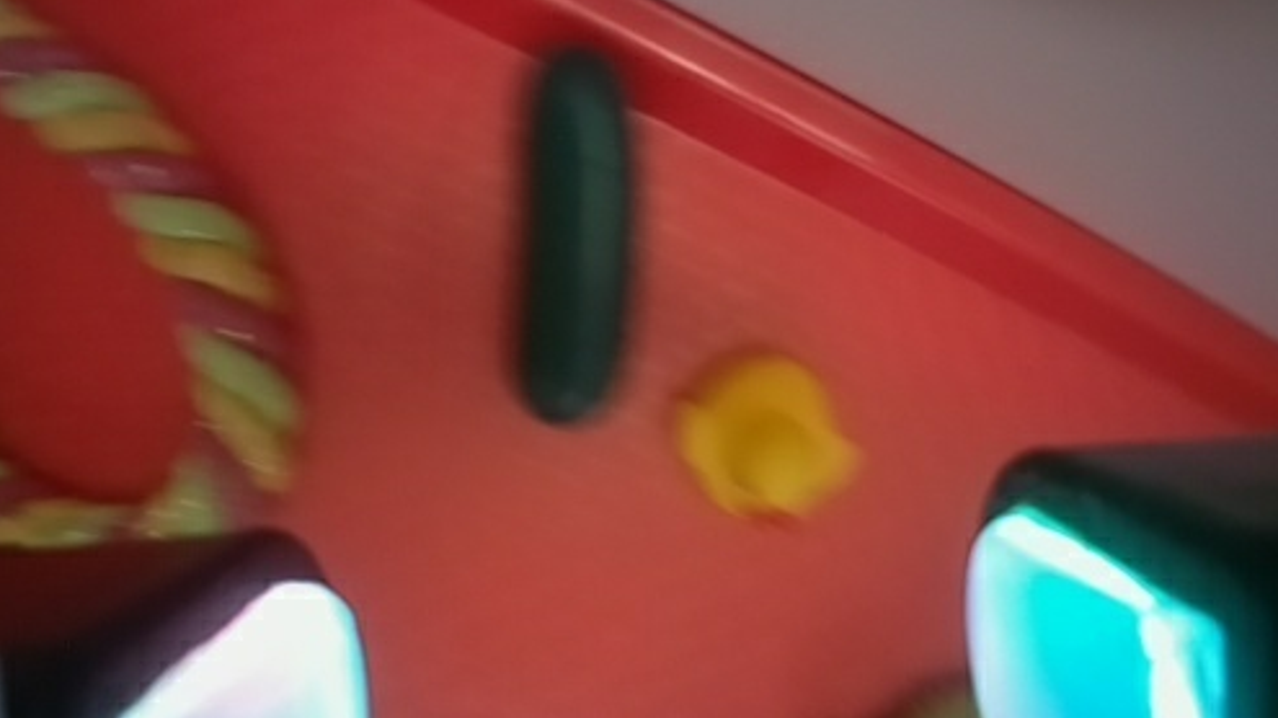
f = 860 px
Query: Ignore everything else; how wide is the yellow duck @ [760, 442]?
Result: 3.3 centimeters.
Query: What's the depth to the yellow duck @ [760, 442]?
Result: 18.4 centimeters.
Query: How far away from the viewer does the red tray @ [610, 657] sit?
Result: 18.9 centimeters.
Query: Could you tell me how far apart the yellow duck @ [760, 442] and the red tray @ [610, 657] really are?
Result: 5.9 centimeters.
